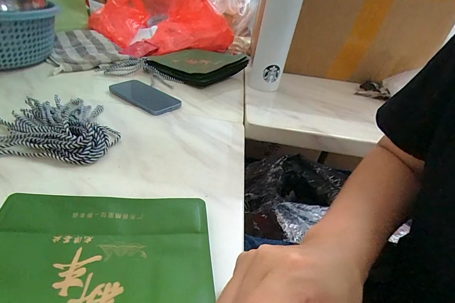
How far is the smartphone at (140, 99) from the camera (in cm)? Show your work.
Edge pixels: (108, 87), (181, 105)
Actual size across the line of sight ≈ 14.6 cm
Size in pixels = √((181 - 108)² + (105 - 87)²) = 75 px
Focal length ≈ 260 px
Depth = focal length × actual size / size in pixels = 260 × 14.6 / 75 = 50.6 cm
